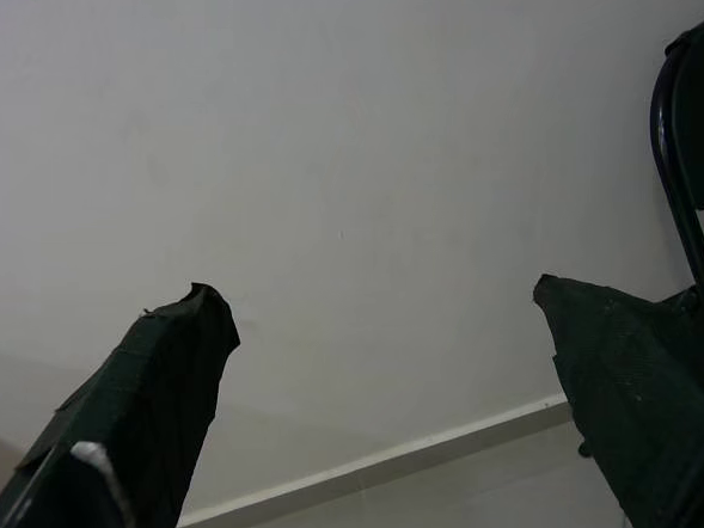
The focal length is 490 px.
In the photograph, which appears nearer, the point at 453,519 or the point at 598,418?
the point at 598,418

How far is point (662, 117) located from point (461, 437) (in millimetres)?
627

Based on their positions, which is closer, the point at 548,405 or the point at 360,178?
the point at 360,178

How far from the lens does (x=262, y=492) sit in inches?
37.22

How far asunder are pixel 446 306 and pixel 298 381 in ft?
0.893

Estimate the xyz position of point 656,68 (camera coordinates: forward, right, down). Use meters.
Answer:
(0.597, 0.377, -0.242)

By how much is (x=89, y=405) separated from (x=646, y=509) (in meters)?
0.079

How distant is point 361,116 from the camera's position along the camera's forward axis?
22.76 inches

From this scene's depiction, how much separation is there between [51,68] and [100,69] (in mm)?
49

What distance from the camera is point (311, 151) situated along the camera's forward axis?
1.942 ft

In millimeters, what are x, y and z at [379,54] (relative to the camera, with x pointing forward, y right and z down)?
(543, 31, -236)

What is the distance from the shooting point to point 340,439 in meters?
0.889

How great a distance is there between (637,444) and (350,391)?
78.7 cm

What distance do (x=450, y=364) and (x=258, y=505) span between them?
447 millimetres

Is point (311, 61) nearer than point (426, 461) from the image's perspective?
Yes

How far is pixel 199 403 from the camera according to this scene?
0.276 ft

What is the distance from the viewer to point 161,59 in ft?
1.690

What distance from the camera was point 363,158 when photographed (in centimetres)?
60.9

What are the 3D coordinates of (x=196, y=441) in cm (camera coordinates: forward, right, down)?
(8.3, -2.6, 3.0)

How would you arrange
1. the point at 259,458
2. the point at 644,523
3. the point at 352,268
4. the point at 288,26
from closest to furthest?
1. the point at 644,523
2. the point at 288,26
3. the point at 352,268
4. the point at 259,458

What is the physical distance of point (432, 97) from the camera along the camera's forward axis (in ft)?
1.904

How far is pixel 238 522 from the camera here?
91.8cm

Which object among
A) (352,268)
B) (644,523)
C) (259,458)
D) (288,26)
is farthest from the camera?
(259,458)
